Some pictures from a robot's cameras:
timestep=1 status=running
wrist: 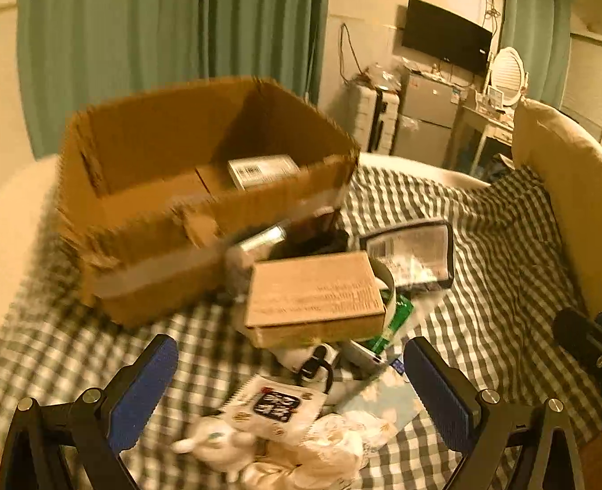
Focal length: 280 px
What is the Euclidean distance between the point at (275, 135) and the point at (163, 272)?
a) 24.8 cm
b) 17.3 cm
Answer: a) 24.8 cm
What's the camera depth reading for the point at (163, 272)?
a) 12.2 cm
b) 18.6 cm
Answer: b) 18.6 cm
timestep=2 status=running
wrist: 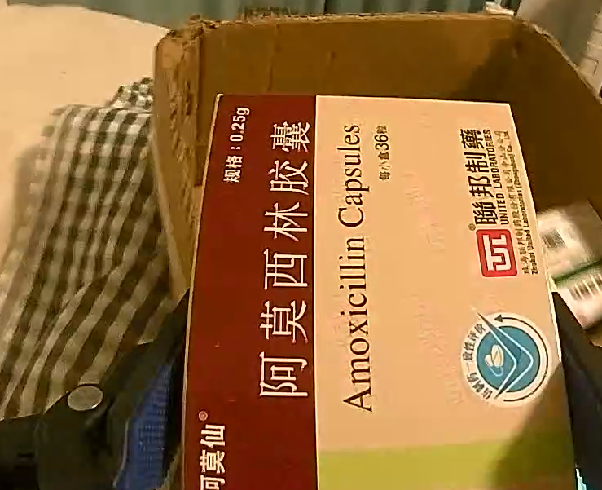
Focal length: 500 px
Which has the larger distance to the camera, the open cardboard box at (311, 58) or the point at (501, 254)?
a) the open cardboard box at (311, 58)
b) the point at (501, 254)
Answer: a) the open cardboard box at (311, 58)
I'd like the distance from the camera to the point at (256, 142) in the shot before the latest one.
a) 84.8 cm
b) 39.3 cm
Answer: b) 39.3 cm
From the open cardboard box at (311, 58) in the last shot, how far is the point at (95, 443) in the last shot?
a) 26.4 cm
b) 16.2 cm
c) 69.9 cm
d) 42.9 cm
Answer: a) 26.4 cm
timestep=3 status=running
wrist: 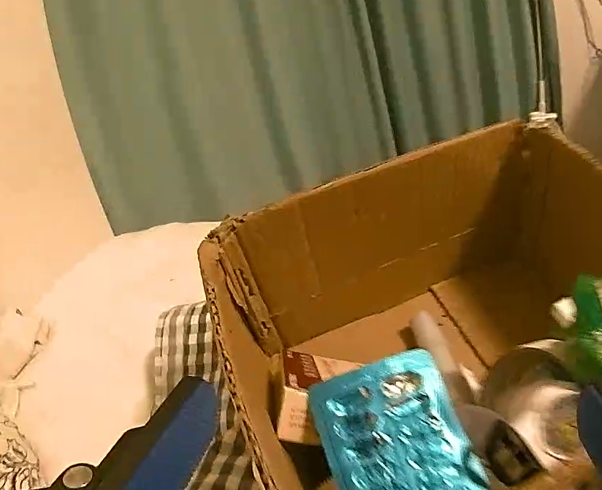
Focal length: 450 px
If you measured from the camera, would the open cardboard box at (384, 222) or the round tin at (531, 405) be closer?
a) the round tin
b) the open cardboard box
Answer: a) the round tin
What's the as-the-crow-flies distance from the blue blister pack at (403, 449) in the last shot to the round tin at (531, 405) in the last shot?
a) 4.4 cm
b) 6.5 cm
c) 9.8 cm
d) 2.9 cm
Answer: b) 6.5 cm
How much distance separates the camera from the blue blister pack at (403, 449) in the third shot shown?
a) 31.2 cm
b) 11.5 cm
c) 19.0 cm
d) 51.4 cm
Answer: c) 19.0 cm
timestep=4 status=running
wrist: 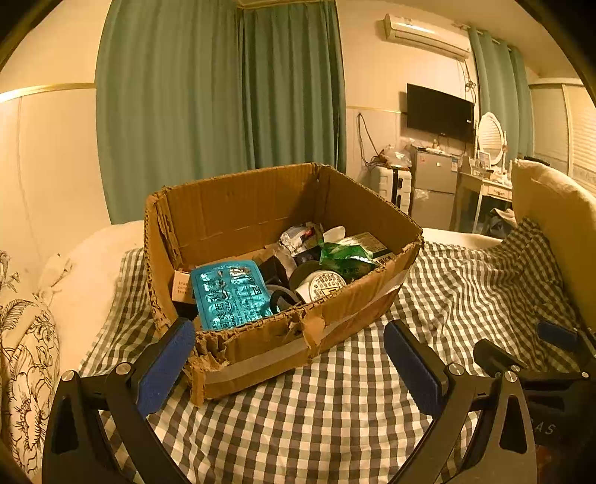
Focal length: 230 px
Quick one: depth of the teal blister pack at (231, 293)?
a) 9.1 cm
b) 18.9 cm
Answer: b) 18.9 cm
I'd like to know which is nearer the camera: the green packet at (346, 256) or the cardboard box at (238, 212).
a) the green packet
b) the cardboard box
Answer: a) the green packet
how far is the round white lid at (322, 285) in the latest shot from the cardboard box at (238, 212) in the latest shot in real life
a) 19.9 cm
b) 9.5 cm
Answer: a) 19.9 cm
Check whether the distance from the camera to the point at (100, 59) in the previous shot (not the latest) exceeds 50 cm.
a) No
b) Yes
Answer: b) Yes
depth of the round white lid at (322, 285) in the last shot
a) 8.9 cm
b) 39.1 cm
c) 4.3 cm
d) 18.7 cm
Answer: d) 18.7 cm
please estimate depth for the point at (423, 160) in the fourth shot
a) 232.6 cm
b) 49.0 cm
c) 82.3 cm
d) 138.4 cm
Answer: d) 138.4 cm
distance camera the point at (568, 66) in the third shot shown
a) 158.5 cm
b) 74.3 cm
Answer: a) 158.5 cm
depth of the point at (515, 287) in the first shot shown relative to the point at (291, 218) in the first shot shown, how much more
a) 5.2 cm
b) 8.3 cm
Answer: b) 8.3 cm
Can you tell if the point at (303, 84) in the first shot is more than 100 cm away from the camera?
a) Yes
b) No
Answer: a) Yes
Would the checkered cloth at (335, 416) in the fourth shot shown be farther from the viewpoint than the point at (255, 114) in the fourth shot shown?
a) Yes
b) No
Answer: b) No
